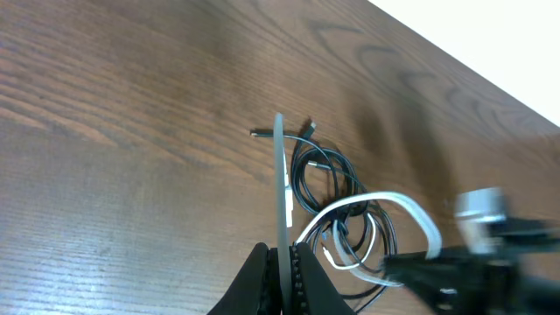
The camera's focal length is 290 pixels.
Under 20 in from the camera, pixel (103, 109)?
yes

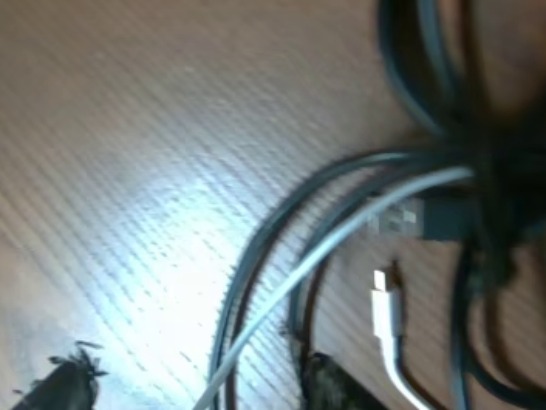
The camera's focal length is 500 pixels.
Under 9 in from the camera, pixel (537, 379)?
yes

